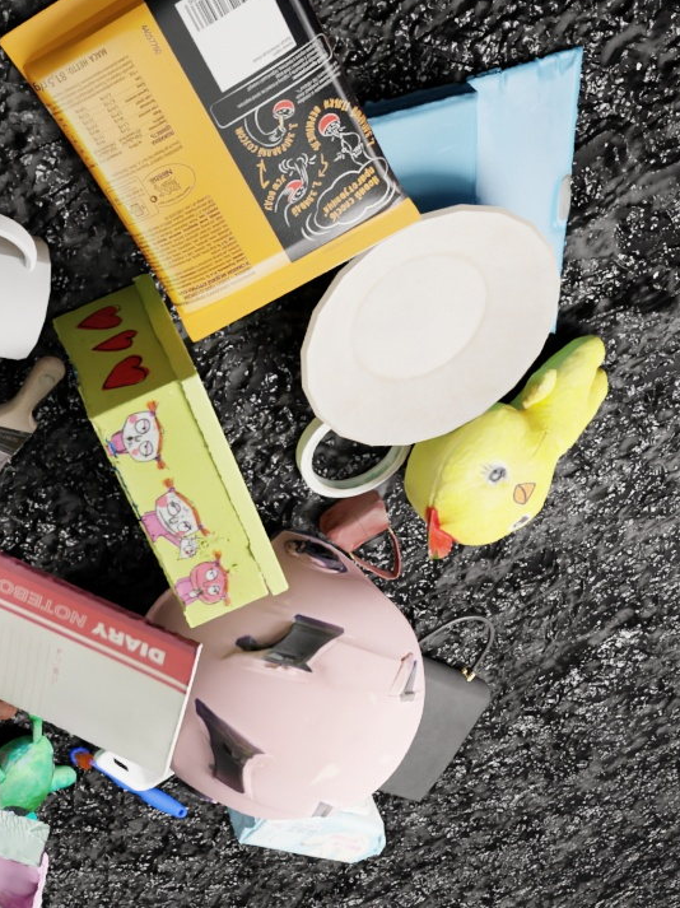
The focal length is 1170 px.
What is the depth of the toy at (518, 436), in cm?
90.7
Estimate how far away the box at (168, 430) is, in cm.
79.3
